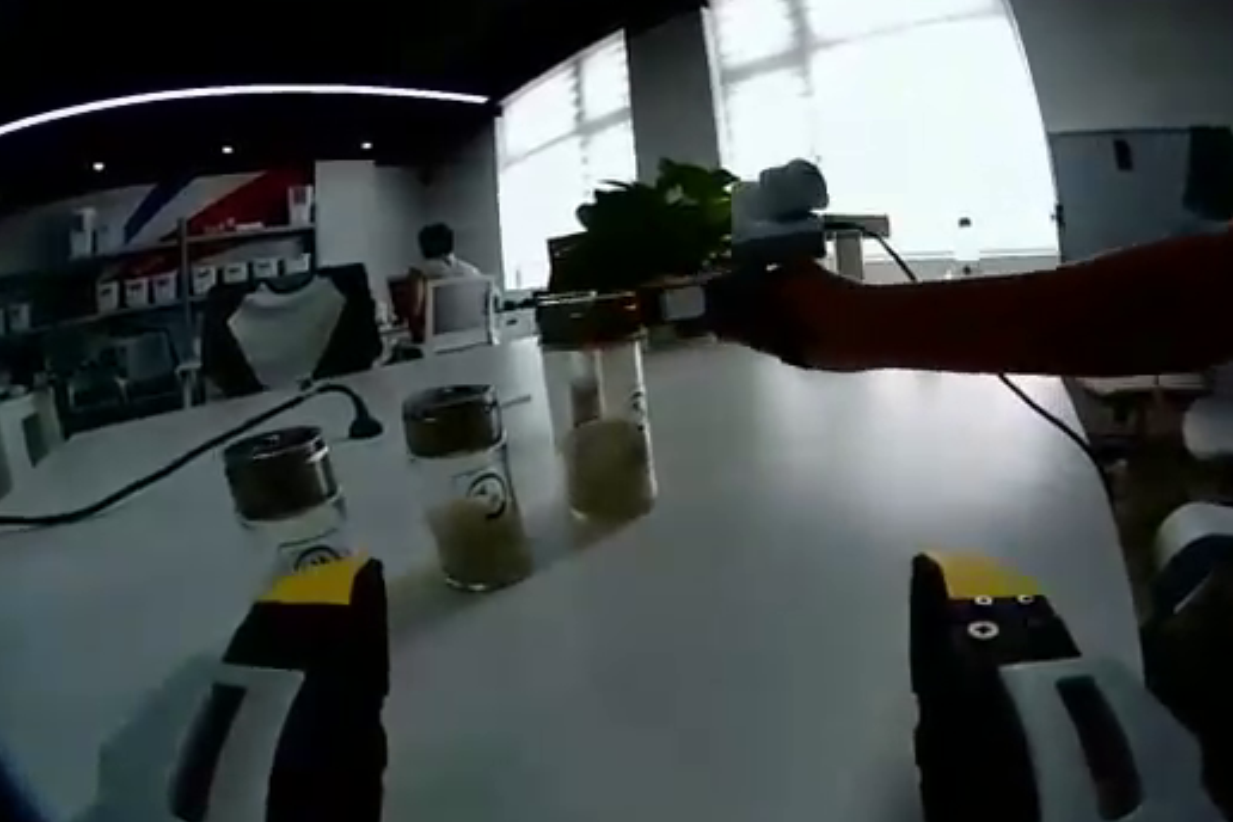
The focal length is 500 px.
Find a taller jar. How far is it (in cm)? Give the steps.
Position in the image: (591, 333)
Edge pixels: (550, 411), (645, 403)
Size in pixels = √((645 − 550)² + (411 − 403)²) = 95 px
Physical size ≈ 5.2 cm
Depth = focal length × physical size ÷ size in pixels = 500 × 5.2 ÷ 95 = 27.4 cm
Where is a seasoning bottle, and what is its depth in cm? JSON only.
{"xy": [452, 424], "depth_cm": 19.1}
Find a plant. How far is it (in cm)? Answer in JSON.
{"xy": [665, 228], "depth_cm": 93.1}
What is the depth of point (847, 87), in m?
2.138
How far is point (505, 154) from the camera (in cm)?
404.7
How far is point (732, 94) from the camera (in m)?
2.577
